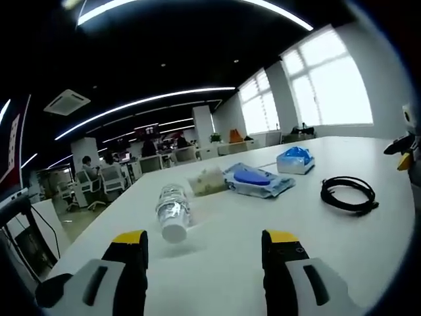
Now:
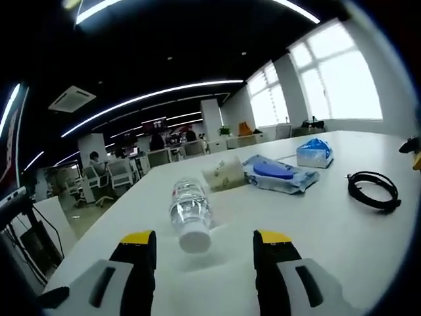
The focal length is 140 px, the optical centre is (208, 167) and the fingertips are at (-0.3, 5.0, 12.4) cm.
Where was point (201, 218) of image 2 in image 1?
[180, 216]
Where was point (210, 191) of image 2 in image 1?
[194, 195]
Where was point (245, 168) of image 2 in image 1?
[227, 175]
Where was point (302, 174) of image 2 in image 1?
[279, 180]
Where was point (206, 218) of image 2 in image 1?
[185, 217]
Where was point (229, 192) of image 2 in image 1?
[210, 197]
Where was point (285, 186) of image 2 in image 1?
[260, 191]
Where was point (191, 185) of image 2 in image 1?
[175, 190]
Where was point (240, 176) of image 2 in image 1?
[221, 182]
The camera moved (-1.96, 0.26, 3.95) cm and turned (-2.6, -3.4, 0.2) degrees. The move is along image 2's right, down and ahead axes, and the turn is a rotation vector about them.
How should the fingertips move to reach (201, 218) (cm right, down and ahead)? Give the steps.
In image 1: (180, 216)
Lens distortion: too large to triangulate
Estimated depth ≈ 14.6 cm
Right of the camera ≈ -0.8 cm
Down from the camera ≈ 5.6 cm
Offset = (right, down, depth) − fingertips = (-0.8, 5.6, 14.6) − (-0.3, 5.0, 12.4) = (-0.5, 0.6, 2.2) cm
Would the fingertips close on that exact spot? no
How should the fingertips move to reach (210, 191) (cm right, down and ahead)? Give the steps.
In image 1: (194, 195)
Lens distortion: small
Without the rotation = (194, 195) rotated by (2.6, 3.4, -0.2) degrees = (203, 188)
Disparity in x = 203 − 210 = -7 px, too small to triangulate
Estimated depth ≈ 32.9 cm
Right of the camera = (x − centre x) × depth ÷ focal length = (210 − 208) × 32.9 ÷ 140 = 0.5 cm
Down from the camera = (y − centre y) × depth ÷ focal length = (191 − 167) × 32.9 ÷ 140 = 5.6 cm
Offset = (right, down, depth) − fingertips = (0.5, 5.6, 32.9) − (-0.3, 5.0, 12.4) = (0.8, 0.6, 20.5) cm
Would the fingertips close on that exact spot? no
